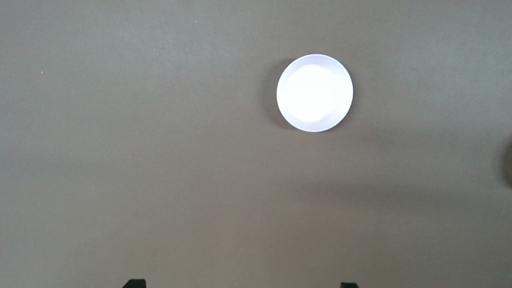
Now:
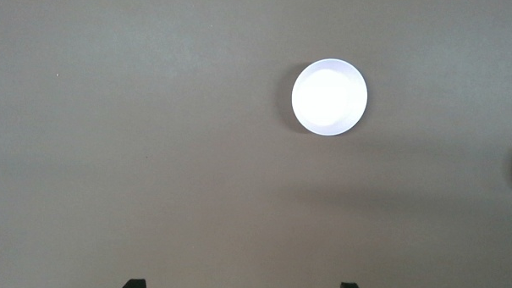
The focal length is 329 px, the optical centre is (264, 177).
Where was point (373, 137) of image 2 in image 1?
[361, 133]
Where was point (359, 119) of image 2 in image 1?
[345, 114]
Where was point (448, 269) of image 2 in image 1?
[438, 266]
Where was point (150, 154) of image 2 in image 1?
[137, 152]
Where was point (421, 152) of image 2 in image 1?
[409, 148]
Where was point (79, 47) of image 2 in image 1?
[64, 45]
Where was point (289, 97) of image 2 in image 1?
[274, 93]
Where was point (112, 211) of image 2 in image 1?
[101, 209]
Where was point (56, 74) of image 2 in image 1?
[41, 73]
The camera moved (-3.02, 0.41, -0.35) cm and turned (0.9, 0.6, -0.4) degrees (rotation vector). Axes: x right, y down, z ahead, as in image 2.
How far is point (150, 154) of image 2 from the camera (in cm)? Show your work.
Match in image 1: (137, 152)
Lens distortion: small
With the camera's turn undone = (137, 152) rotated by (-0.9, -0.6, 0.4) degrees = (133, 156)
Parallax in x = 133 - 150 = -17 px
Pixels from centre = 133 - 264 = -131 px
Depth = (focal length * move right - pixels from centre * move ahead) / parallax = (329 * (-3.02) - (-131) * (-0.35)) / (-17) = (-993.58 - 45.85) / (-17) = -1039.43 / (-17) = 61.1 cm
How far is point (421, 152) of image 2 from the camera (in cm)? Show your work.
Match in image 1: (409, 148)
Lens distortion: small
With the camera's turn undone = (409, 148) rotated by (-0.9, -0.6, 0.4) degrees = (405, 154)
Parallax in x = 405 - 421 = -16 px
Pixels from centre = 405 - 264 = 141 px
Depth = (focal length * move right - pixels from centre * move ahead) / parallax = (329 * (-3.02) - 141 * (-0.35)) / (-16) = (-993.58 - (-49.35)) / (-16) = -944.23 / (-16) = 59.0 cm
